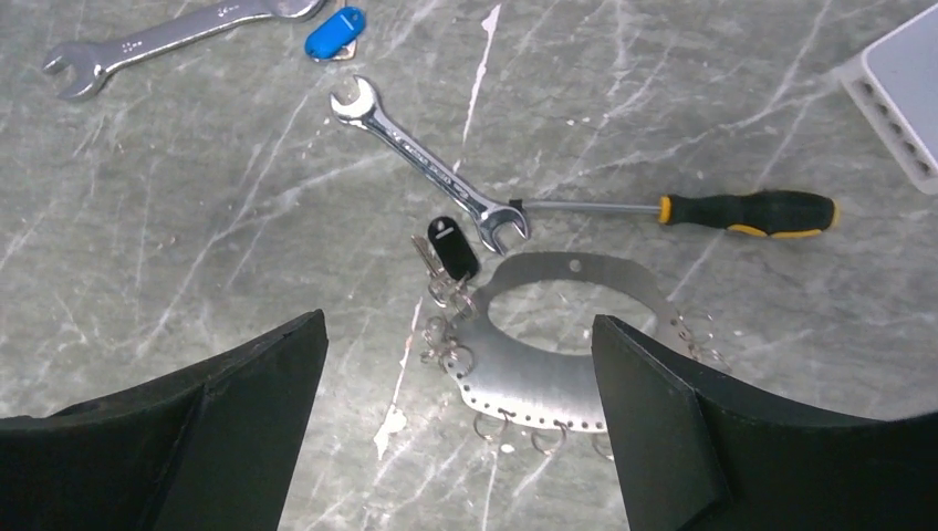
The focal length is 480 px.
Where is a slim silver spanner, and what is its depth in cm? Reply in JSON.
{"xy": [363, 115], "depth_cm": 33.9}
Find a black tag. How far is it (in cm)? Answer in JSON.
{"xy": [457, 257], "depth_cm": 33.1}
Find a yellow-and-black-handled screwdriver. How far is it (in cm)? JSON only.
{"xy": [770, 212], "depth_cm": 29.0}
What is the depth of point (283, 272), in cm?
34.6
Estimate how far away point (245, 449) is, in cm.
9.6
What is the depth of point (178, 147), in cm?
35.7
